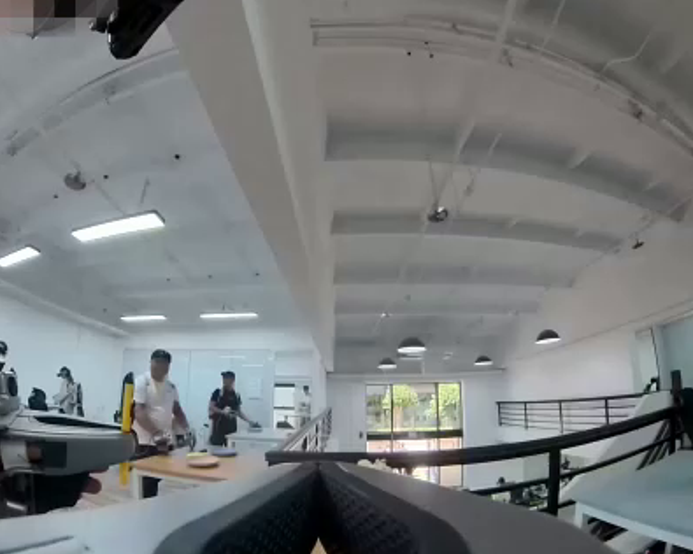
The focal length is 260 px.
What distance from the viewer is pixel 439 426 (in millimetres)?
5603

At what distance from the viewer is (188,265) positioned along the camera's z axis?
15.065 feet

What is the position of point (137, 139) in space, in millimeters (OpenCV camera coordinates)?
(-2078, -1527, 2189)

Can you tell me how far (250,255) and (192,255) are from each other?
106.0 cm

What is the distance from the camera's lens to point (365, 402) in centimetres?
584.4

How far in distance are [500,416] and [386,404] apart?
3036 mm

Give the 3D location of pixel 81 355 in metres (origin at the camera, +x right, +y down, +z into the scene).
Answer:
(-5.978, 1.508, 4.134)

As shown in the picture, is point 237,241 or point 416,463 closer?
point 416,463

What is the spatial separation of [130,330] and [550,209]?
868.2 centimetres

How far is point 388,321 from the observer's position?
6609mm

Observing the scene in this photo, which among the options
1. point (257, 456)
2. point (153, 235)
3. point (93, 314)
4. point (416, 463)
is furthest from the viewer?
point (93, 314)

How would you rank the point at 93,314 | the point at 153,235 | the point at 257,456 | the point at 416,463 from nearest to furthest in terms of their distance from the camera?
the point at 416,463 < the point at 257,456 < the point at 153,235 < the point at 93,314

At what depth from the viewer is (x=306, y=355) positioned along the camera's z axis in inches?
222.51

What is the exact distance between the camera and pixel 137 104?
73.58 inches

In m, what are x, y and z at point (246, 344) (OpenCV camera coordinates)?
(-2.259, 1.491, 5.573)

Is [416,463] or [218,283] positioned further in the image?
[218,283]

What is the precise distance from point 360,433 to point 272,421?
210.7 cm

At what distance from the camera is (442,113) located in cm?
232.4

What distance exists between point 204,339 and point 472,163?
6009 mm

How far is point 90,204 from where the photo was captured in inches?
108.23

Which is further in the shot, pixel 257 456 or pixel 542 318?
pixel 542 318

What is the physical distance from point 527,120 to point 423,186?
4.589ft

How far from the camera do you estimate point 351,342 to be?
21.242ft
